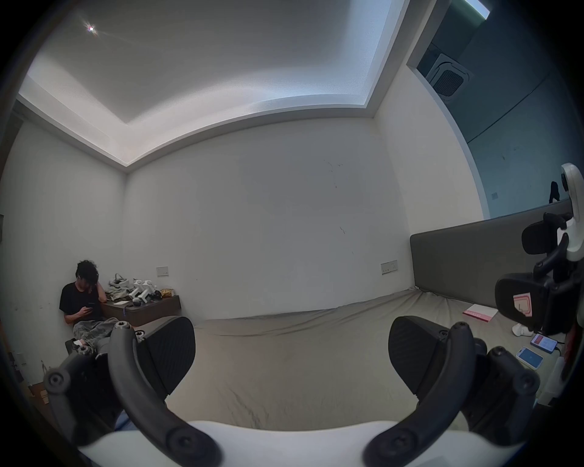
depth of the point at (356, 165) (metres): 1.5
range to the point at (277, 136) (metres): 1.5
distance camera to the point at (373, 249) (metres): 1.4
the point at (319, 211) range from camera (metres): 1.5
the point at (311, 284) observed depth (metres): 1.4
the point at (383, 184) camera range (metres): 1.5
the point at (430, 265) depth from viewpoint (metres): 1.1
